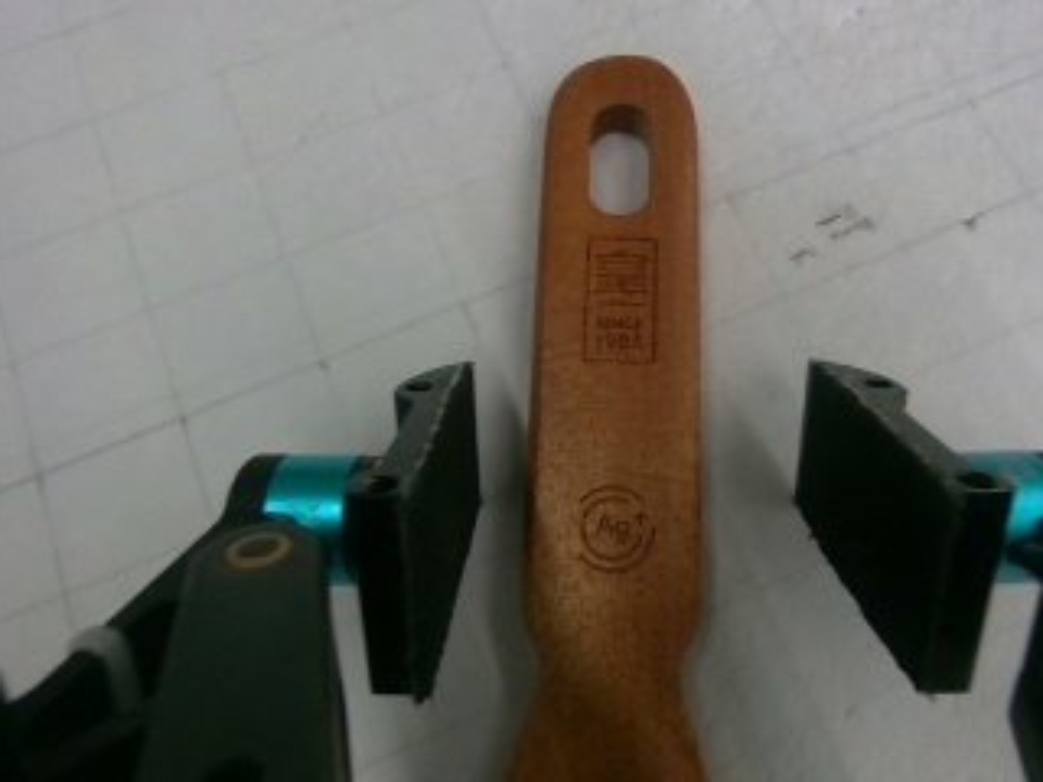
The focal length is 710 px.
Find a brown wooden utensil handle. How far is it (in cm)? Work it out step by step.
Pixel: (617, 327)
Endpoints: (532, 418), (699, 418)
Size in pixels = 699 - 532 = 167 px
Actual size ≈ 2.3 cm
Distance = focal length × actual size / size in pixels = 710 × 2.3 / 167 = 9.8 cm
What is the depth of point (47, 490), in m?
0.110
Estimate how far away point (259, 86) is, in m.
0.125
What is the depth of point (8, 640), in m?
0.104
